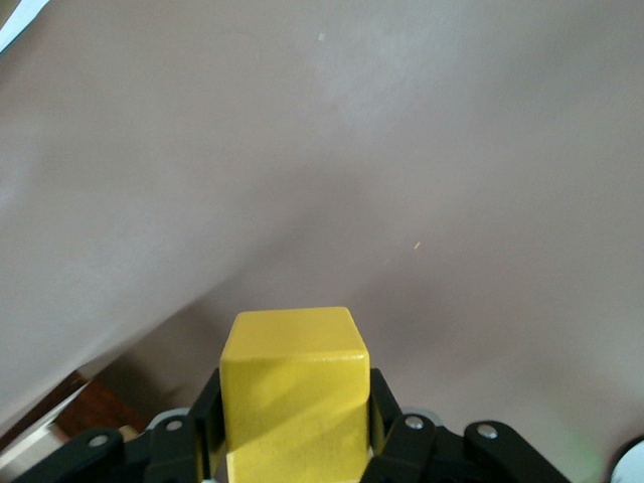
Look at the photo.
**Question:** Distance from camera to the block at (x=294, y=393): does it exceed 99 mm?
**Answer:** yes

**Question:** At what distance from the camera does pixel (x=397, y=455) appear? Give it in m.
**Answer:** Pixel (x=397, y=455) sits about 0.096 m away.

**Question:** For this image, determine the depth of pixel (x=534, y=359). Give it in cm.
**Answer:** 54.6 cm.

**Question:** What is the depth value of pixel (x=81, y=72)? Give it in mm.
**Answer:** Around 459 mm.

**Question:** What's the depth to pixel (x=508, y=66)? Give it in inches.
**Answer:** It's 17.4 in away.

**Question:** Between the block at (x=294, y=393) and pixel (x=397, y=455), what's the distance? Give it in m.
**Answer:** Straight line: 0.041 m.

